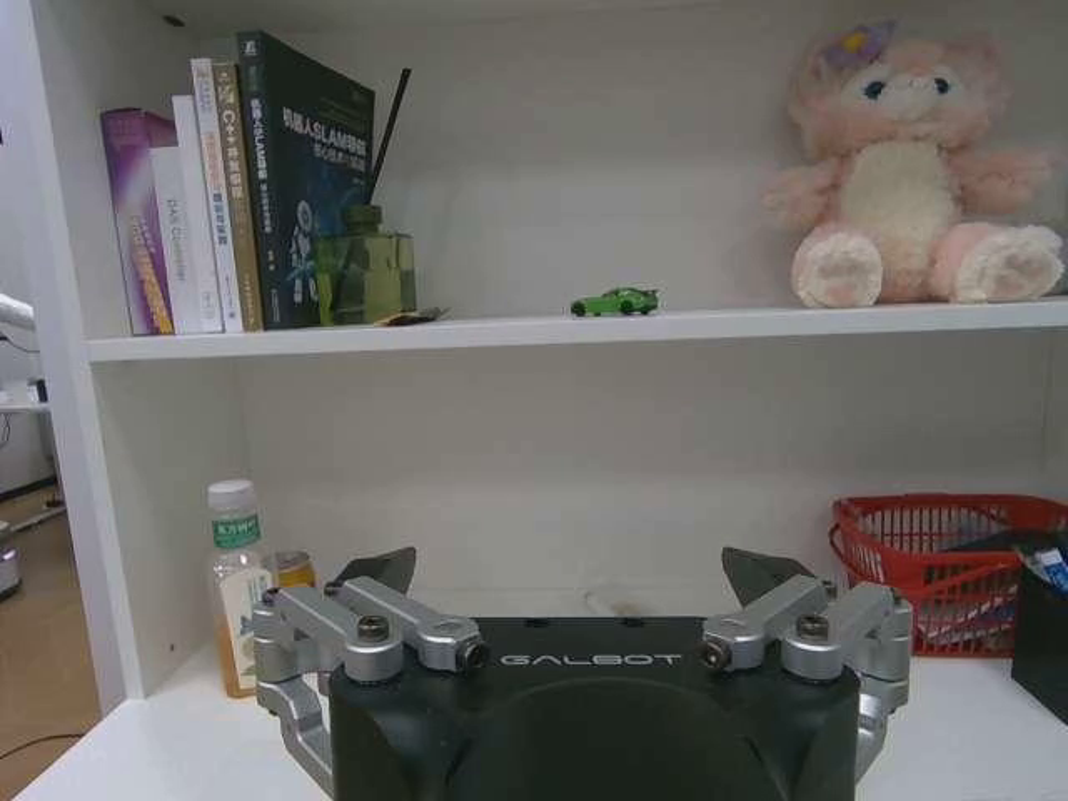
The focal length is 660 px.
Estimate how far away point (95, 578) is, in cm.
86.3
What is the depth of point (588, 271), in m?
0.759
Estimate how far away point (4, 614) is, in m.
2.454
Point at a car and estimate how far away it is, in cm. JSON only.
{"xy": [614, 304], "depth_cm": 58.5}
